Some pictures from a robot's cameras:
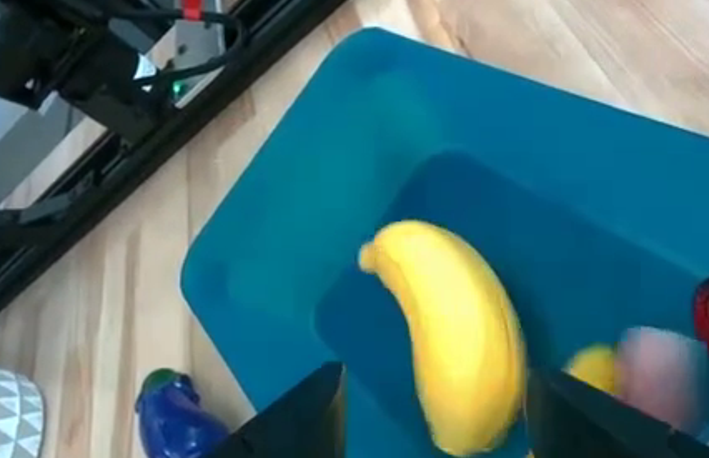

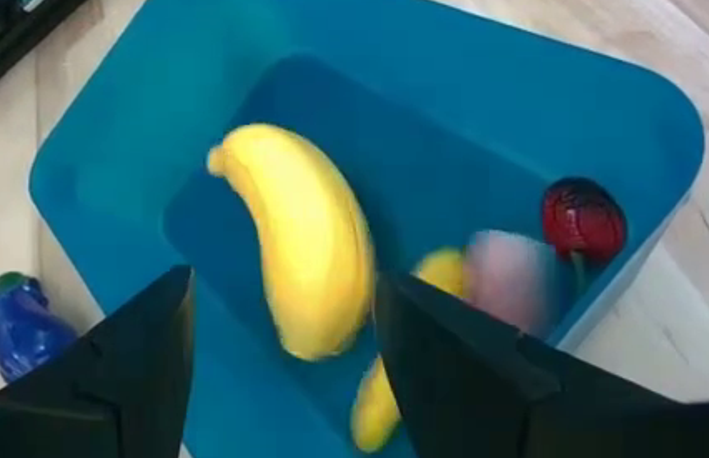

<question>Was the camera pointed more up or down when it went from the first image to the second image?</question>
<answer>down</answer>
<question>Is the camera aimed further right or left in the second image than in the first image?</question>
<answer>right</answer>
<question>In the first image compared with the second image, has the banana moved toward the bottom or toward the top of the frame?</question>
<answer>toward the bottom</answer>
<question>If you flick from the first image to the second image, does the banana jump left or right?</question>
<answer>left</answer>
